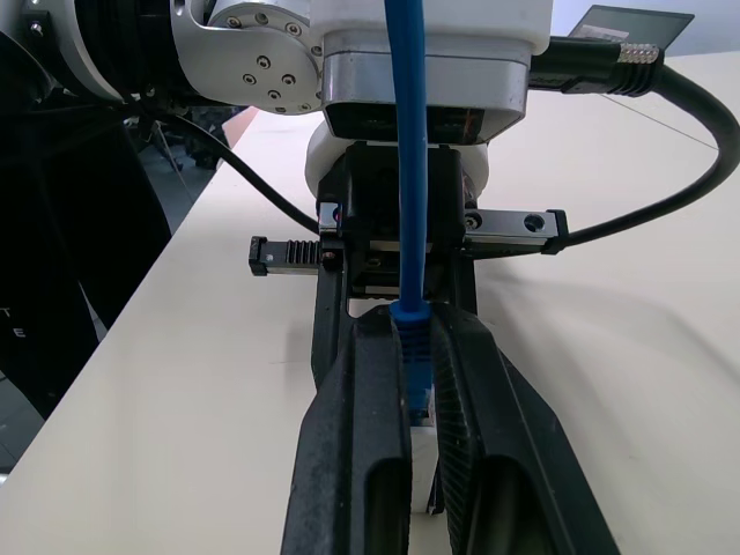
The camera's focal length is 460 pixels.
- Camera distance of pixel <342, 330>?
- About 12.2 cm from the camera.
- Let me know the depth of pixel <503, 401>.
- It's about 6.5 cm away.
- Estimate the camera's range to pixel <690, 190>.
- Around 14.2 cm.
